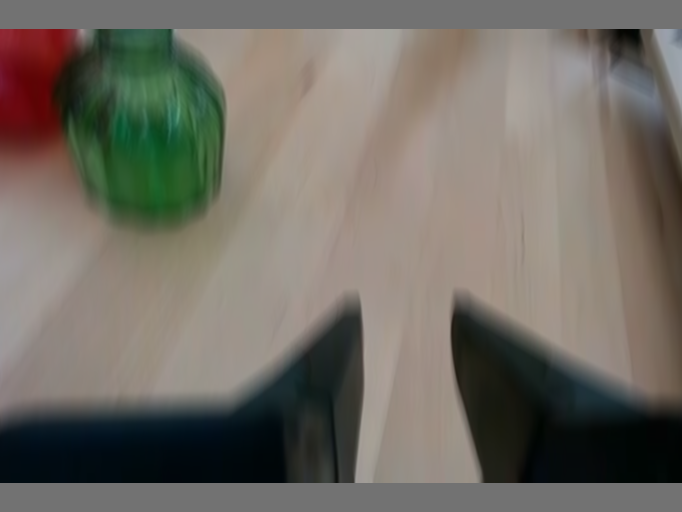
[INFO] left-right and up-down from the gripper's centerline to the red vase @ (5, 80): 15.8 centimeters left; 6.5 centimeters up
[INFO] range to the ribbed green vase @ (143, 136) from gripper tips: 12.3 centimeters
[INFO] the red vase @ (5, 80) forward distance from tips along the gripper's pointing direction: 8.7 centimeters
